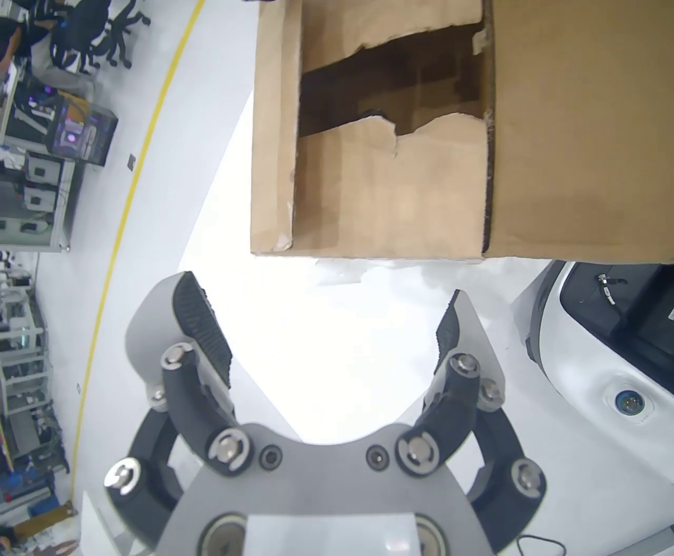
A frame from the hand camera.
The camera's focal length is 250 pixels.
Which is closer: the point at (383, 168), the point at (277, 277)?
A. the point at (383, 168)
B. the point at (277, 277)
A. the point at (383, 168)
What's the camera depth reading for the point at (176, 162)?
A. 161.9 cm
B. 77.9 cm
A. 161.9 cm
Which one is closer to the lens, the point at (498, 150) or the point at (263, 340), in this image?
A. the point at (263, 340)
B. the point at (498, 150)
B. the point at (498, 150)
